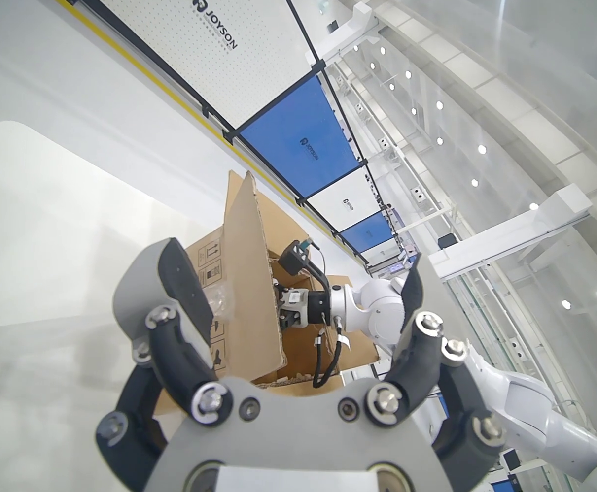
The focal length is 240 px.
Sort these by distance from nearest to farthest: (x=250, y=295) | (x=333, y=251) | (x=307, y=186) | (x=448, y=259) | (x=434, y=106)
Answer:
(x=250, y=295)
(x=307, y=186)
(x=333, y=251)
(x=448, y=259)
(x=434, y=106)

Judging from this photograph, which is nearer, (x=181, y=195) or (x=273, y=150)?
(x=181, y=195)

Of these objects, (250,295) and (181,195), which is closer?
(250,295)

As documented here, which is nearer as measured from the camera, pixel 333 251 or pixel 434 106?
pixel 333 251

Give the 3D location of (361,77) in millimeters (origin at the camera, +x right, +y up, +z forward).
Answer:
(1814, 4880, 6596)

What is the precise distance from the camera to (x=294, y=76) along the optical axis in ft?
6.707

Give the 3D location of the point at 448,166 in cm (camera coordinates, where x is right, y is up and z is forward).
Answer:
(402.3, 213.6, 617.7)

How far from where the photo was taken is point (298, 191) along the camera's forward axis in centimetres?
329.2

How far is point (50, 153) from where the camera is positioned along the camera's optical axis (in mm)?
340

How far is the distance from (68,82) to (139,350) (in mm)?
1745

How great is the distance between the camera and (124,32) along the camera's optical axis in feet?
5.051

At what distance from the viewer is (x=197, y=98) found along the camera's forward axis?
2031 mm

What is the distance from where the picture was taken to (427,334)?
0.252 feet

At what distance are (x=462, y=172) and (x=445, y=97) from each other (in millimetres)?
1893

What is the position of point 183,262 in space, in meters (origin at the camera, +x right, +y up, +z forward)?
(-0.052, -0.008, 0.105)

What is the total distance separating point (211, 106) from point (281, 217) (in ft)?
6.974

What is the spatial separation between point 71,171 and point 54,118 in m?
1.042

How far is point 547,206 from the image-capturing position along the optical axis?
3.845 metres

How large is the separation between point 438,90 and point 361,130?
198.8cm

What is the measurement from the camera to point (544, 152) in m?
3.888

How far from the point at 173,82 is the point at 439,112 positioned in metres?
6.153

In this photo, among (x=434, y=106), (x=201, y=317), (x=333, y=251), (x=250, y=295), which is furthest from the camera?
(x=434, y=106)

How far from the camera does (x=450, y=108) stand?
5347 millimetres
